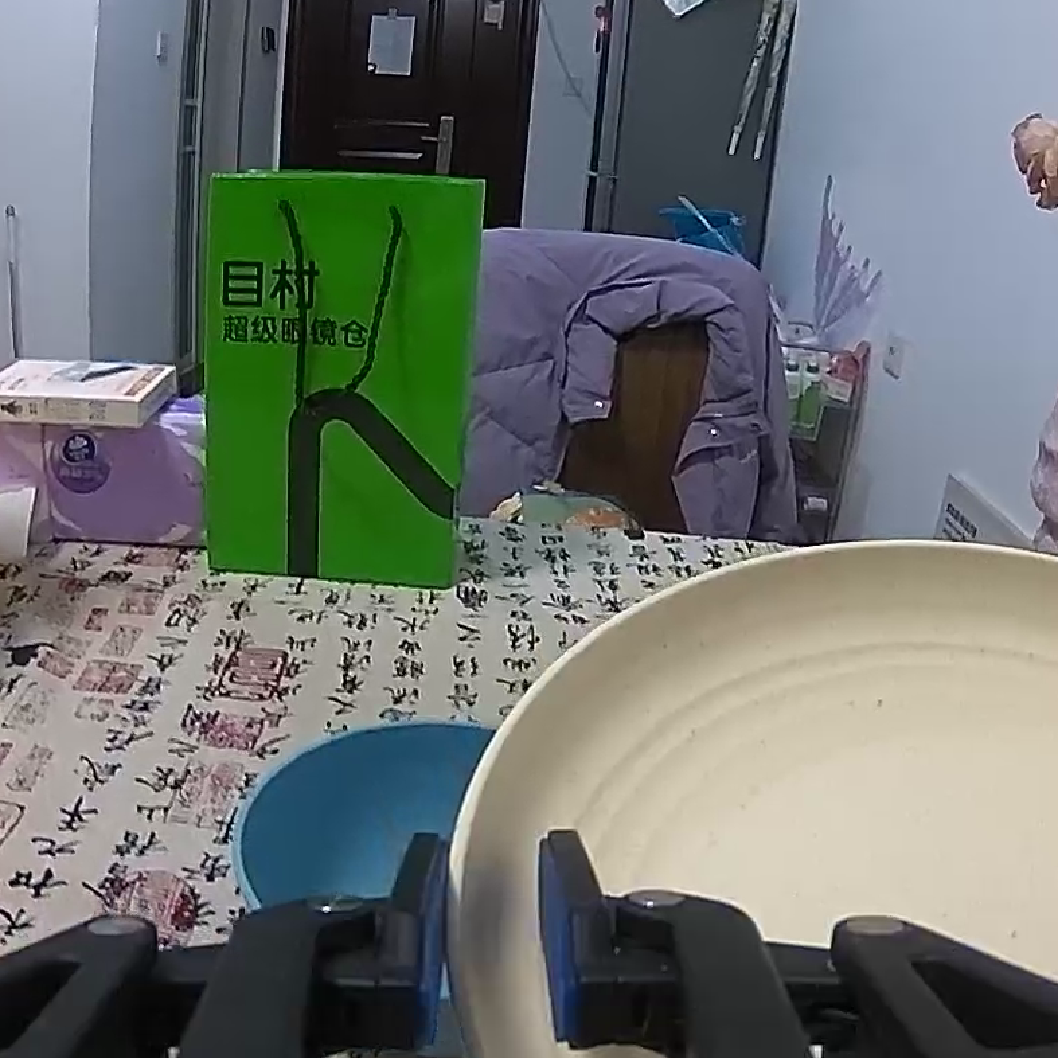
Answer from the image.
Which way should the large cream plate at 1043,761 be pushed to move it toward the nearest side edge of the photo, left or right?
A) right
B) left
A
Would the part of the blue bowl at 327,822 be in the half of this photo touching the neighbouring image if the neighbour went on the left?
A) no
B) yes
B
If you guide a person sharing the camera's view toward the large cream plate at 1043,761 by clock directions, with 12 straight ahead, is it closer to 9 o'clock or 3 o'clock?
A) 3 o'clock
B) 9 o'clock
A
